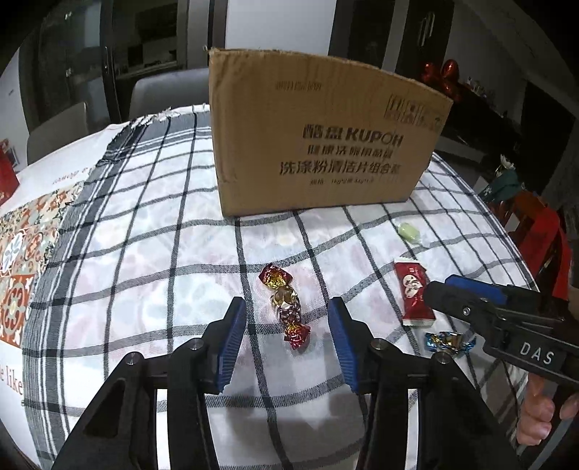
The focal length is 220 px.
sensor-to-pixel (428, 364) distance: 58 millimetres
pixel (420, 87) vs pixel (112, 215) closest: pixel (420, 87)
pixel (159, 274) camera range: 165 millimetres
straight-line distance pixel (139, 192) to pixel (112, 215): 46 millimetres
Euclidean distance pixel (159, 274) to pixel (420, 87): 279 millimetres
